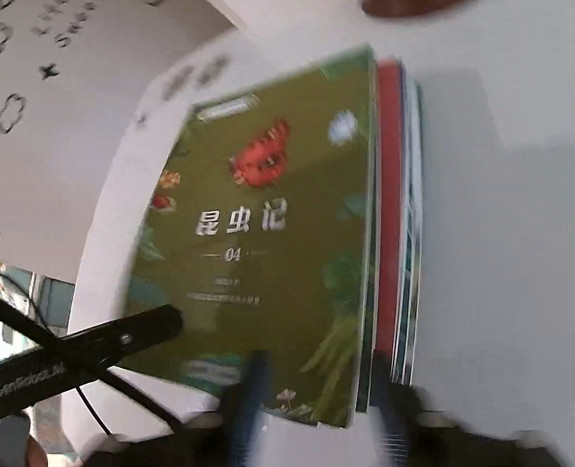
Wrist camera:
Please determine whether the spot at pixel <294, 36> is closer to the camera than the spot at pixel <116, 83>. yes
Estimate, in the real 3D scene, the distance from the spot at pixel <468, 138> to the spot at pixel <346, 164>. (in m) 0.100 meters
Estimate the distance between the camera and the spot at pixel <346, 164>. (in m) 0.155 meters
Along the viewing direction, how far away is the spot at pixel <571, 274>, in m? 0.121 meters
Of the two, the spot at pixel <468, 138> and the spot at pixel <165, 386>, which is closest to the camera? the spot at pixel <468, 138>
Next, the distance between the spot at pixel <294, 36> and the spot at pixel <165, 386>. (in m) 0.426 meters
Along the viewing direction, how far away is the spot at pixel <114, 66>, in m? 1.313 meters
